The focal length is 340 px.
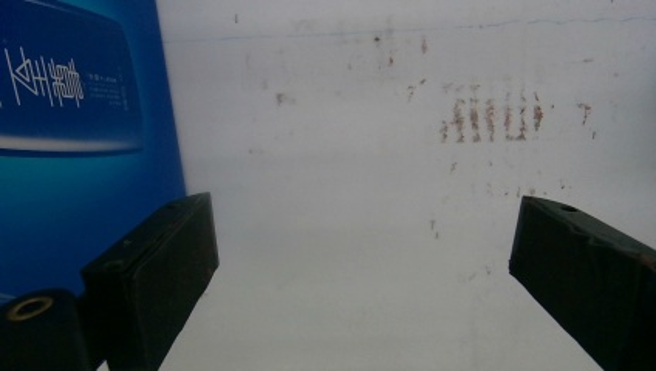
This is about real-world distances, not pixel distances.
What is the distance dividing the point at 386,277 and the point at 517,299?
10.7cm

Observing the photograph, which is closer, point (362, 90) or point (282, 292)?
point (362, 90)

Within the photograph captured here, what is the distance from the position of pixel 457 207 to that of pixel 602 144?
0.366 feet

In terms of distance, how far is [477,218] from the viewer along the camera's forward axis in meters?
0.251

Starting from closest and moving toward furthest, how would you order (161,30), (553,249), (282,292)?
(553,249)
(161,30)
(282,292)

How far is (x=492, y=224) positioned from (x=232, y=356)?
0.768 feet

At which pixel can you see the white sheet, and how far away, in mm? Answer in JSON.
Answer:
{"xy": [347, 232], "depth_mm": 254}

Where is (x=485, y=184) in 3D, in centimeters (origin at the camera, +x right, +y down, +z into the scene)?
(11.5, -0.1, 24.5)

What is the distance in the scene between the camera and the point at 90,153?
15.0 centimetres

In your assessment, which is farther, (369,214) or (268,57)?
(369,214)

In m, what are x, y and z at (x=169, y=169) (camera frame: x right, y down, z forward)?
(-0.106, -0.011, 0.223)

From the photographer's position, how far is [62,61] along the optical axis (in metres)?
0.136

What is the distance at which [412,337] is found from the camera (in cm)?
27.4

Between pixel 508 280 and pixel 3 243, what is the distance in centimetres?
29.6

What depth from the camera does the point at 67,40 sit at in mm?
140

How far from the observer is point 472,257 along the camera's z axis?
0.847ft

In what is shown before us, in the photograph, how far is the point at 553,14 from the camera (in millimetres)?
221

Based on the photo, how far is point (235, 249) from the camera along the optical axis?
257mm
